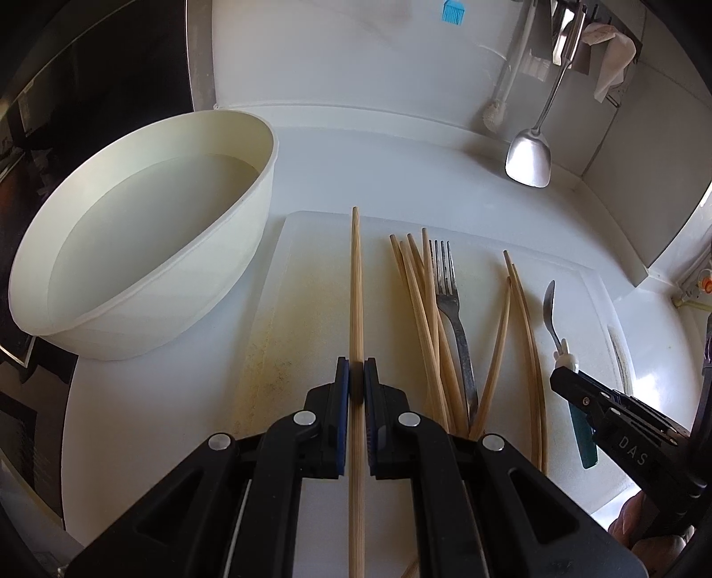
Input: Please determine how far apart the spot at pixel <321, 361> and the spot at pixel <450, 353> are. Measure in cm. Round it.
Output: 8 centimeters
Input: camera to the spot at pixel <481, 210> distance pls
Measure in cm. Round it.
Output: 29 centimeters
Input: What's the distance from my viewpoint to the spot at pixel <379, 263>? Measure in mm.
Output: 209 millimeters
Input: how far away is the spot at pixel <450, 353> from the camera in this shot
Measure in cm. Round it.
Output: 17 centimeters
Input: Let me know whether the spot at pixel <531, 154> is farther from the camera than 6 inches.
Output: yep
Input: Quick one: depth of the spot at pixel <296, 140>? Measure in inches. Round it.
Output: 13 inches
